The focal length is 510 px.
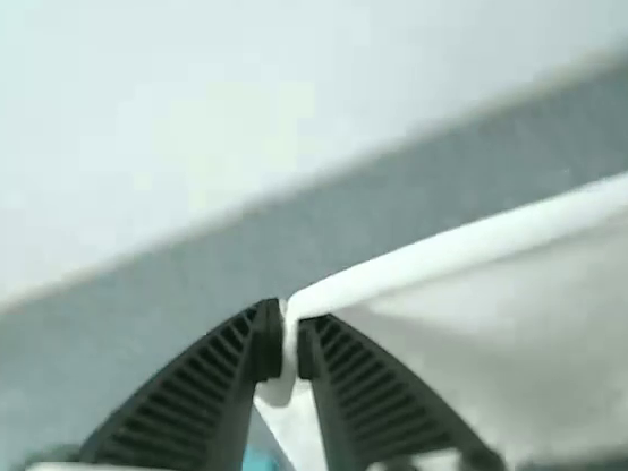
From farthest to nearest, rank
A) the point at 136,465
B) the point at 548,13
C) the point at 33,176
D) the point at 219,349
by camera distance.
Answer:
the point at 33,176, the point at 548,13, the point at 219,349, the point at 136,465

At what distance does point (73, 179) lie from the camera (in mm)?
540

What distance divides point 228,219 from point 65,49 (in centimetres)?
24.0

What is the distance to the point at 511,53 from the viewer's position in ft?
1.611

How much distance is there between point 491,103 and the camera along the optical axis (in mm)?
529

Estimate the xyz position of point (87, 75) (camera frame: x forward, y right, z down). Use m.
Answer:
(0.456, -0.202, -0.143)

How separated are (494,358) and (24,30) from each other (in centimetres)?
44.4

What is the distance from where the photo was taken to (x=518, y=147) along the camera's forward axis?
0.504 m

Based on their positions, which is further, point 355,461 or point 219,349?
point 219,349

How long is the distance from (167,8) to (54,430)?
1.322ft

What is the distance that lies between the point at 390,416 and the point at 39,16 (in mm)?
453

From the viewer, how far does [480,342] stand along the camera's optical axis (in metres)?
0.159

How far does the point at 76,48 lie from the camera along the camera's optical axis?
43.8cm

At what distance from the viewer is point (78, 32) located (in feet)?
1.401

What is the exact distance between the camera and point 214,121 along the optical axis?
0.506 metres

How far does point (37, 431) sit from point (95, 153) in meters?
0.279

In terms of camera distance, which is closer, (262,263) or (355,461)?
(355,461)

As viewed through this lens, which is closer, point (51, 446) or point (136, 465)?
point (136, 465)

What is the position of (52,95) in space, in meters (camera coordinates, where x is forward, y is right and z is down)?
(0.468, -0.239, -0.128)

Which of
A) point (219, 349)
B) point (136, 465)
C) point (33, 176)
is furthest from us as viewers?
point (33, 176)

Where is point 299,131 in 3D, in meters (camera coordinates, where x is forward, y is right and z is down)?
(0.528, -0.015, -0.107)

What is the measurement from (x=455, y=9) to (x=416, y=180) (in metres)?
0.162

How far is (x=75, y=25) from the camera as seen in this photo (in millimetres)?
423
